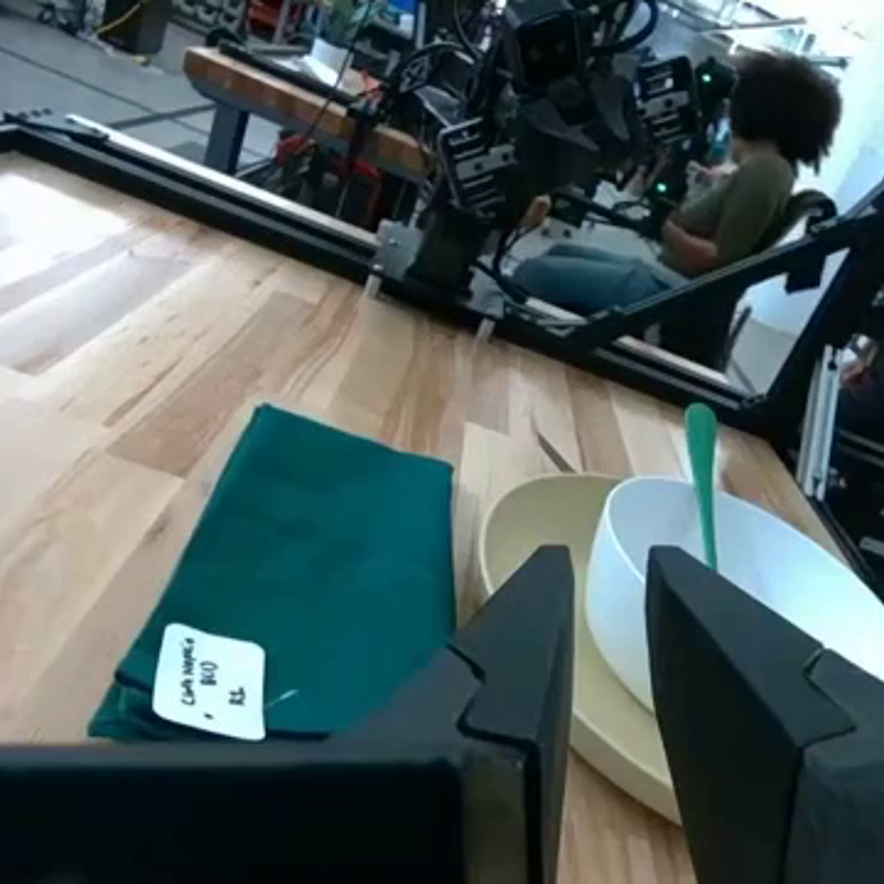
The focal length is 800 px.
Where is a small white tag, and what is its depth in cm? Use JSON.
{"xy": [209, 664], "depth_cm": 26.9}
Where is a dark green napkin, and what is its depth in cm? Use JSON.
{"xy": [313, 575], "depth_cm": 33.9}
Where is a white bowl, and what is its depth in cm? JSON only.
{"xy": [777, 563], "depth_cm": 44.4}
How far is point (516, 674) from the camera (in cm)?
6.9
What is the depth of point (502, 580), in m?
0.364
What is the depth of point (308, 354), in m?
0.549
